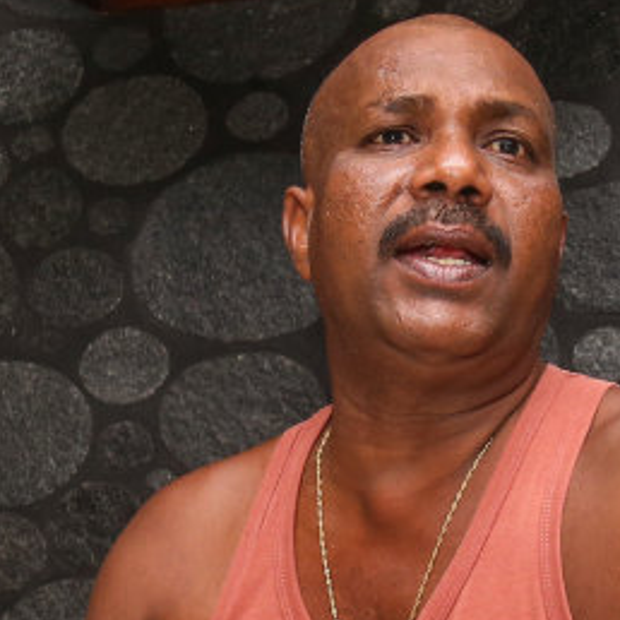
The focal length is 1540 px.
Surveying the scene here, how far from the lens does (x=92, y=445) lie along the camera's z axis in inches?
86.6

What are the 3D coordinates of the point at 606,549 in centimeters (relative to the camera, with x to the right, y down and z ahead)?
(22, 18, 114)

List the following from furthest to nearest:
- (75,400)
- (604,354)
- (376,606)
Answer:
(75,400)
(604,354)
(376,606)

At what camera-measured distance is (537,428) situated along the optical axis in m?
1.26

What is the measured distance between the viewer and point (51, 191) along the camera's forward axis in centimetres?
231

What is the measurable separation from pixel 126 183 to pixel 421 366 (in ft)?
3.43

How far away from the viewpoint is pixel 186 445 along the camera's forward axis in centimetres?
213

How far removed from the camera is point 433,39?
1401mm

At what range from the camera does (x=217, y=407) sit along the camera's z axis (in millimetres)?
2118

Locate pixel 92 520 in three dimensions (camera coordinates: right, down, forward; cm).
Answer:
(-30, 29, 218)

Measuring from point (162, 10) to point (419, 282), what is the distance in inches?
44.4

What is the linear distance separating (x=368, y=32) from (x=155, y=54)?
35 cm

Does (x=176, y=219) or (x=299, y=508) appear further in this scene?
(x=176, y=219)

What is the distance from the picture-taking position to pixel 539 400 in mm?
1297

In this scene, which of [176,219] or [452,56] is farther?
[176,219]

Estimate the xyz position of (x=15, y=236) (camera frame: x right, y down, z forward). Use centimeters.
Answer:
(-43, -11, 232)

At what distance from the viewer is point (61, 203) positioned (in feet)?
7.53

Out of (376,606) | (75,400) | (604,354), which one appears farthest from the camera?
(75,400)

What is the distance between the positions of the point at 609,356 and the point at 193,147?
0.69 meters

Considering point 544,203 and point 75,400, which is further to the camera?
point 75,400

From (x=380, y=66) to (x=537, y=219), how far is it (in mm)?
207

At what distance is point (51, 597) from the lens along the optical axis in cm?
218

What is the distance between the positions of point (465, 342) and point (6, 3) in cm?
138
